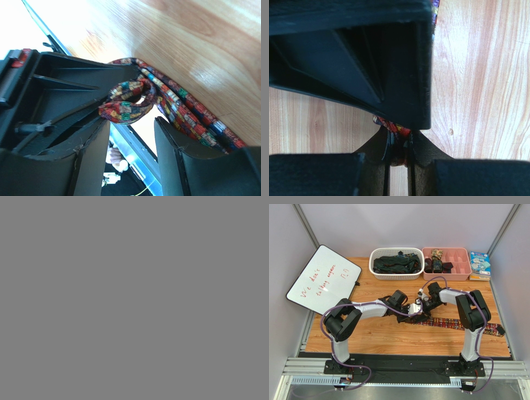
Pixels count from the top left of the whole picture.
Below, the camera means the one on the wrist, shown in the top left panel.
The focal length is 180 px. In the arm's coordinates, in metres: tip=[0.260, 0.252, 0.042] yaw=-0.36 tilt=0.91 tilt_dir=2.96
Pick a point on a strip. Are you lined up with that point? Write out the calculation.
Strip: pixel (188, 110)
Where the gripper would land if lowered vertically: (157, 98)
Offset right in the image ~ 0.031 m
Offset up in the image ~ 0.033 m, ignoring height (the point only appears below the landing spot because of the viewpoint)
Image right, in the arm's axes = (cos(yaw), sin(yaw)) = (cos(-0.36), sin(-0.36)) = (0.936, -0.352)
Image up, in the arm's axes = (-sin(yaw), cos(yaw)) = (0.352, 0.936)
Move = offset right * image right + offset up * image up = 0.031 * (0.936, -0.352) + 0.033 * (0.352, 0.936) = (0.041, 0.020) m
New position = tip + move = (0.260, 0.252) + (0.041, 0.020) = (0.301, 0.272) m
Distance to move = sqrt(0.041**2 + 0.020**2) = 0.046 m
Lined up (within 0.02 m)? 0.046 >= 0.02, so no
